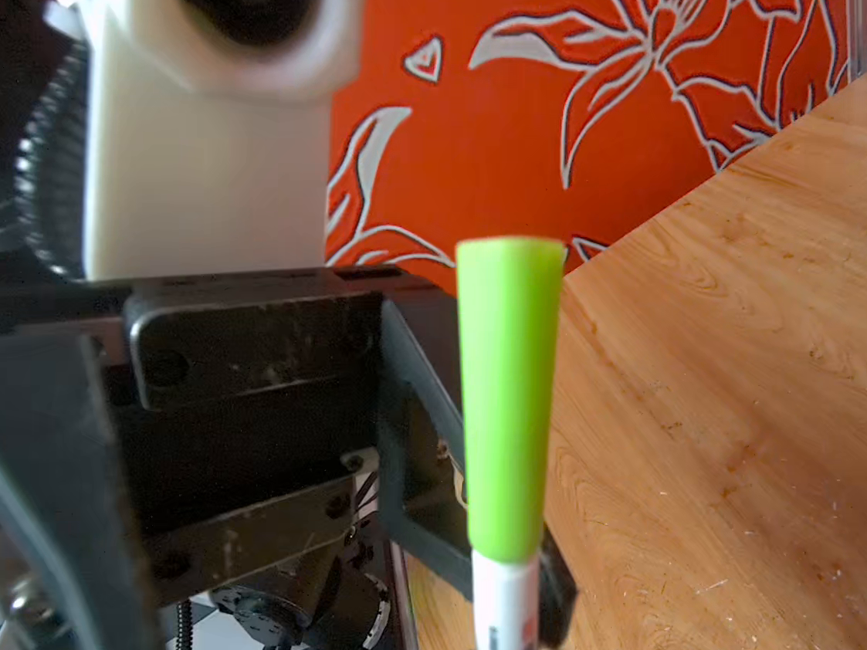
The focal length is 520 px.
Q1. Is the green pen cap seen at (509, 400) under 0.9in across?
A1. yes

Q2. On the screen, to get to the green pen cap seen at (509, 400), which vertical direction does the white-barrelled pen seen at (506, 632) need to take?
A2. up

